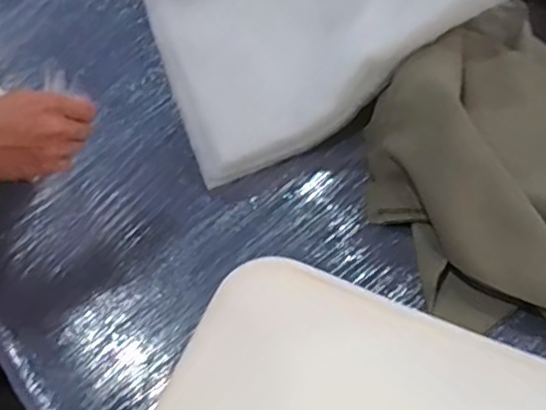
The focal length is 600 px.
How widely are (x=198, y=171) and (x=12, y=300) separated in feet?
0.950

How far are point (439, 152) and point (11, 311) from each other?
577 millimetres

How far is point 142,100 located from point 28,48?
0.224 m

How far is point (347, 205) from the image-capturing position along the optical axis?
0.830 m

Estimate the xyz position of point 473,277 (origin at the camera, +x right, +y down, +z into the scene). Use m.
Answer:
(0.250, 0.090, 0.741)

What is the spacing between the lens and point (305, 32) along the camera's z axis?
33.76 inches

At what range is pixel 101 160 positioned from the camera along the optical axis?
2.882 ft

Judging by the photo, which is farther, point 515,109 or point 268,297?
point 515,109

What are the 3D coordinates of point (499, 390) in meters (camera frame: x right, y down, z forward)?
(0.228, 0.186, 0.601)

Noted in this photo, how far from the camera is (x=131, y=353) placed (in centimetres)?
74.5

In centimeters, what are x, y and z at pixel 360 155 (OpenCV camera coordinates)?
(12.7, -7.1, 86.0)

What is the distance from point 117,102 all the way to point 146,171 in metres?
0.137

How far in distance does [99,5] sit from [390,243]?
629 millimetres

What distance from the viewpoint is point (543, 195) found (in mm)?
814

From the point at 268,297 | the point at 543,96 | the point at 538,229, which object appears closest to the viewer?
the point at 268,297

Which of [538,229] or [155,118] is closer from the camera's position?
[538,229]

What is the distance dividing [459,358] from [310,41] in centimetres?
47.0

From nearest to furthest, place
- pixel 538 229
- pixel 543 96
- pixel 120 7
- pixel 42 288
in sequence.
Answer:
1. pixel 538 229
2. pixel 42 288
3. pixel 543 96
4. pixel 120 7

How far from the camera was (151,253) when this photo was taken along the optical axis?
0.804 meters

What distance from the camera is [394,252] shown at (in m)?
0.791

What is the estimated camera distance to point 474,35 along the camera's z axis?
926 mm

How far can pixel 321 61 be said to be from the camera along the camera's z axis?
32.16 inches
